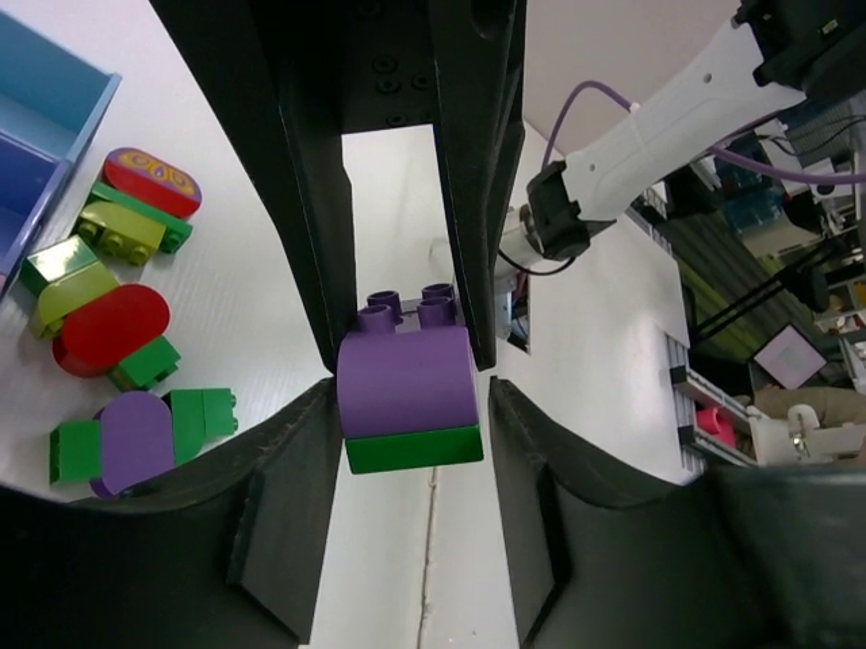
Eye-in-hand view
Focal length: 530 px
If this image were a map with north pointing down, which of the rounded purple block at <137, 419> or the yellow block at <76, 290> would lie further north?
The rounded purple block.
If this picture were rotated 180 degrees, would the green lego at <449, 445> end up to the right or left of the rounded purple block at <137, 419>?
Left.
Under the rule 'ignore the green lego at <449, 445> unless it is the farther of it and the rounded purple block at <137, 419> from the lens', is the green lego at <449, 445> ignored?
Yes.
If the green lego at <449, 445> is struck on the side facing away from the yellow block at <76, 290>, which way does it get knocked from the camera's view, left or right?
Left.
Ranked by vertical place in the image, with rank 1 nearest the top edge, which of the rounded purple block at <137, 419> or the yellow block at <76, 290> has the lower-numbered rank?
The yellow block.
